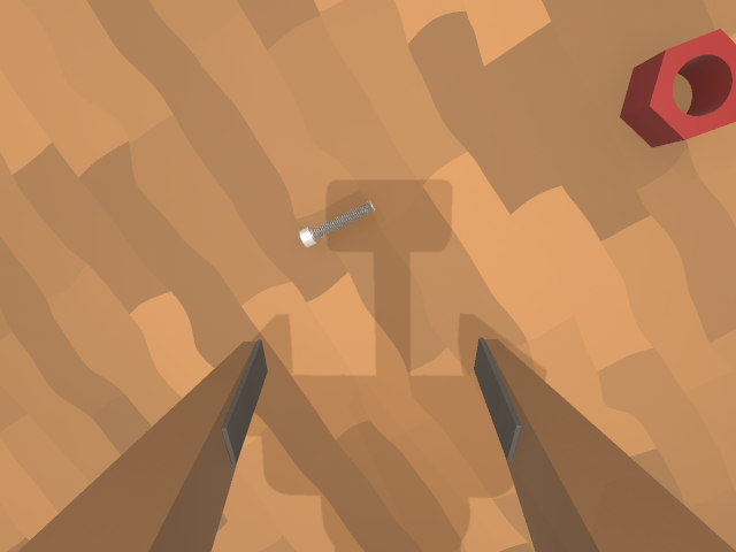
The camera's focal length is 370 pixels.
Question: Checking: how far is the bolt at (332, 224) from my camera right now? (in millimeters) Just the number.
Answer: 155

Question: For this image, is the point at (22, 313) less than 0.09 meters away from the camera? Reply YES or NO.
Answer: NO

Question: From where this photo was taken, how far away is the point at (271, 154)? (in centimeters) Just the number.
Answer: 15.6

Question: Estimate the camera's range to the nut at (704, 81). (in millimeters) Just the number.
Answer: 139

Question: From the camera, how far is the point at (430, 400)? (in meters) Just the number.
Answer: 0.174

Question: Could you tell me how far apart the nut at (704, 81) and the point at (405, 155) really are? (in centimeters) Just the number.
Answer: 11.5

